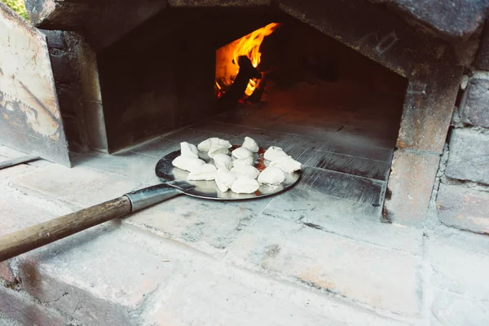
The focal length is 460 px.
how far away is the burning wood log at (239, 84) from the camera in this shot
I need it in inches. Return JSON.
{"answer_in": 51.1}
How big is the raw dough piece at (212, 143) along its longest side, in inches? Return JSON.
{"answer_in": 2.5}
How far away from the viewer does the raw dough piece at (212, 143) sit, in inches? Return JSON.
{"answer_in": 35.3}
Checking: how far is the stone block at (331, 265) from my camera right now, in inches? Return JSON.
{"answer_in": 24.8}
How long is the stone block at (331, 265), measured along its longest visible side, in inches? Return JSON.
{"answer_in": 10.2}
